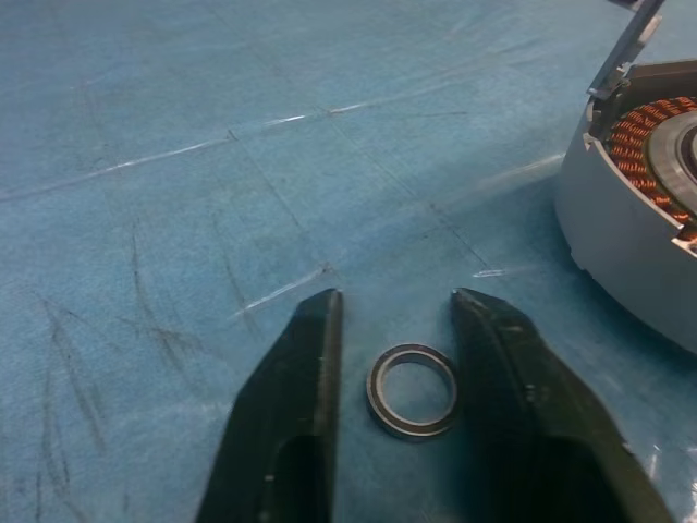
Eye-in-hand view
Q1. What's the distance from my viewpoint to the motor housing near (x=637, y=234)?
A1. 9.0 centimeters

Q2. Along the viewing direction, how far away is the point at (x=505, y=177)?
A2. 14.1 centimeters

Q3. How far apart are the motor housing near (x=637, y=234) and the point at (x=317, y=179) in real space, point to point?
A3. 8.6 centimeters

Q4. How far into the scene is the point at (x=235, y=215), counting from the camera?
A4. 12.3 centimeters

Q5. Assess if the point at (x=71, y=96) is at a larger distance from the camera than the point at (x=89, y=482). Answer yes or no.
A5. Yes

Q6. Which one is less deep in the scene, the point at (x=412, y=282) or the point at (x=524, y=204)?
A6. The point at (x=412, y=282)

